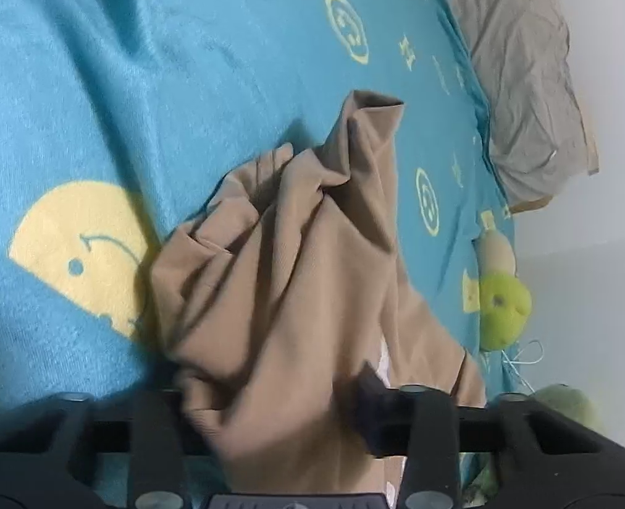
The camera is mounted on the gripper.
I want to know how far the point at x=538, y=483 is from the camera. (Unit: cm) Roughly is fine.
6 cm
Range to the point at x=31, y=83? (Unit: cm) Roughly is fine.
13 cm
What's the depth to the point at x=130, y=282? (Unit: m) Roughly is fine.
0.15 m
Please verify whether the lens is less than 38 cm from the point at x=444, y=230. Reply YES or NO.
NO
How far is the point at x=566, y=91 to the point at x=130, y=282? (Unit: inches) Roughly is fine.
47 in
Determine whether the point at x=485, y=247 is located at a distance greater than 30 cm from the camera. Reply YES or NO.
YES
